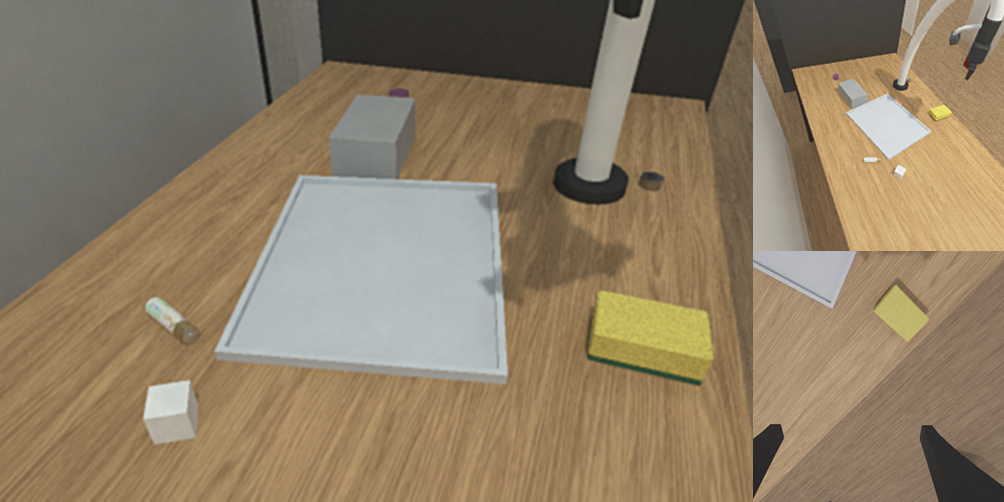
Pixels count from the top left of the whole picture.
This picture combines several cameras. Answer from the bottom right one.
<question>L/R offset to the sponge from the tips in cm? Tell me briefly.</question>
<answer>7.1cm right.</answer>
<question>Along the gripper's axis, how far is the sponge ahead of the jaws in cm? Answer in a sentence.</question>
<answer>That'd be 27.9cm.</answer>
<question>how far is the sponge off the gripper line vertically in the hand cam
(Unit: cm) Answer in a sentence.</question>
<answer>Offset is 3.7cm up.</answer>
